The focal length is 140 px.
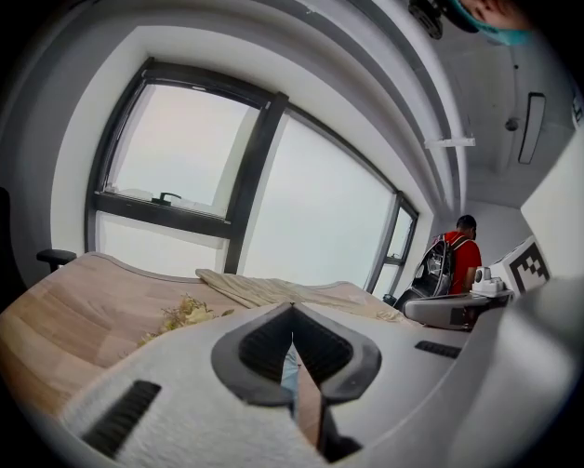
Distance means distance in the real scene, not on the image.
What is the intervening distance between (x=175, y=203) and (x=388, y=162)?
1.632 m

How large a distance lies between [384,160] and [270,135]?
1.006m

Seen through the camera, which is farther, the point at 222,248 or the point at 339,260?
the point at 339,260

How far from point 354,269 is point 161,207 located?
1.727 meters

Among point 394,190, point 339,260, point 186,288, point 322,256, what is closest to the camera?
point 186,288

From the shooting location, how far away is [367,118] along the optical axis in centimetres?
66.9

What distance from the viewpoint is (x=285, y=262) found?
41.08 inches

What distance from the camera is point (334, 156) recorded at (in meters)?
1.035

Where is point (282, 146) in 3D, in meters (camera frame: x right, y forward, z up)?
(-0.064, 0.842, 0.582)

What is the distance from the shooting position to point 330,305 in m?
0.527

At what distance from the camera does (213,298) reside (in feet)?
1.261

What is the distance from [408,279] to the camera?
1.889 meters

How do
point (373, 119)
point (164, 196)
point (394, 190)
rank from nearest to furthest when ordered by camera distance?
1. point (164, 196)
2. point (373, 119)
3. point (394, 190)

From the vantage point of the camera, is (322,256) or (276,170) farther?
(322,256)

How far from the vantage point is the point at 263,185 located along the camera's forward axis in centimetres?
84.4

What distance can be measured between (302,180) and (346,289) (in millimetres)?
766

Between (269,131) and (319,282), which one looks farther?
(319,282)

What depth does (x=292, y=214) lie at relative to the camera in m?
0.982

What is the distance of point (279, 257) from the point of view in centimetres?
100.8

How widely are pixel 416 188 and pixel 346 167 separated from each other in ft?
2.991

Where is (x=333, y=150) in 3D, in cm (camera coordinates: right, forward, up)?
(33.7, 101.8, 68.0)

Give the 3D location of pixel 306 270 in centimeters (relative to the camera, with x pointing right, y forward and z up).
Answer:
(12.1, 114.8, -30.4)

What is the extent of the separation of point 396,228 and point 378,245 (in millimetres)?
486
